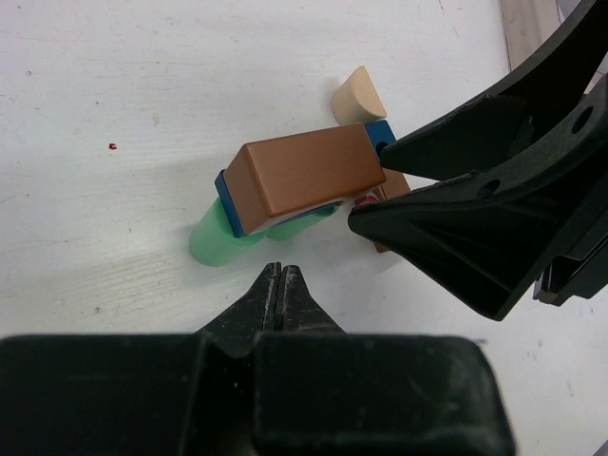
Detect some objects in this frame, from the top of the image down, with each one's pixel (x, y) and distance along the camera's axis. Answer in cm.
beige wooden block: [356, 100]; 27.3 cm
brown wooden block: [269, 182]; 13.6 cm
blue block: [226, 199]; 16.6 cm
green cylinder: [285, 231]; 22.9 cm
green cylinder: [212, 242]; 19.0 cm

